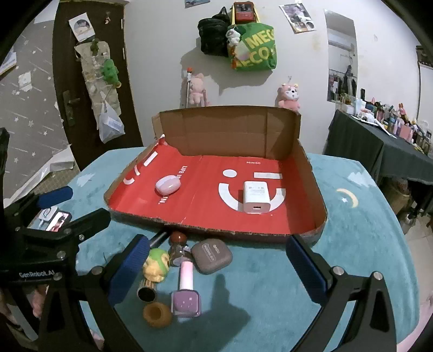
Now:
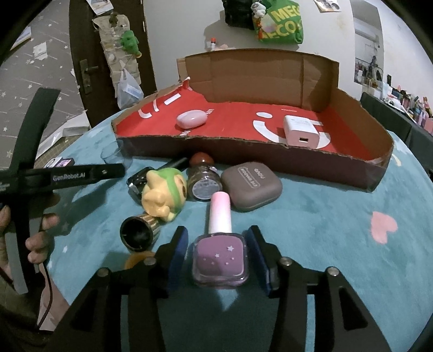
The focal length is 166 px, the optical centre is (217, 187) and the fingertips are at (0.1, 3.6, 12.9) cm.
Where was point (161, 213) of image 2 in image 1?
[157, 280]
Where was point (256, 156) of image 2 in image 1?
[215, 234]
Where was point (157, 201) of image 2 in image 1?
[154, 275]
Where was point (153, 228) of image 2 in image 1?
[153, 288]
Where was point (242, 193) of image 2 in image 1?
[204, 265]
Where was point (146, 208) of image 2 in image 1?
[146, 277]
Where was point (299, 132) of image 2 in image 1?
[253, 203]
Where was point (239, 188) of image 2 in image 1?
[203, 261]
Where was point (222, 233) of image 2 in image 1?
[187, 290]
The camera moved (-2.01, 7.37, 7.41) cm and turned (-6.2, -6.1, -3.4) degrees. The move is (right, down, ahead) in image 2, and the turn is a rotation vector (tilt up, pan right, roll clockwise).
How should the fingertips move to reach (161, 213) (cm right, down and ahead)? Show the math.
Same point in image 1: (157, 280)
Lens distortion: too large to triangulate
Depth ≈ 12.3 cm
Right of the camera ≈ -4.3 cm
Down from the camera ≈ 2.0 cm
Offset = (right, down, depth) - fingertips = (-4.3, 2.0, 12.3) - (0.1, 3.6, 12.9) = (-4.4, -1.6, -0.6) cm
Would closing now pinch that exact spot? maybe
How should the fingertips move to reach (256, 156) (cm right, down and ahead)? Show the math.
Same point in image 1: (215, 234)
Lens distortion: small
With the camera's turn undone = (215, 234) rotated by (6.2, 6.1, 3.4) degrees = (230, 216)
Shift in y = 216 - 156 = 60 px
Pixels from centre = 216 - 187 = 29 px
Depth = (focal length × move down - pixels from centre × move ahead) / shift = (166 × 7.37 - 29 × 7.41) / 60 = (1223.42 - 214.89) / 60 = 1008.53 / 60 = 16.8 cm
Right of the camera ≈ 4.1 cm
Down from the camera ≈ -3.2 cm
Offset = (right, down, depth) - fingertips = (4.1, -3.2, 16.8) - (0.1, 3.6, 12.9) = (4.0, -6.8, 3.9) cm
Would closing now pinch that exact spot? no
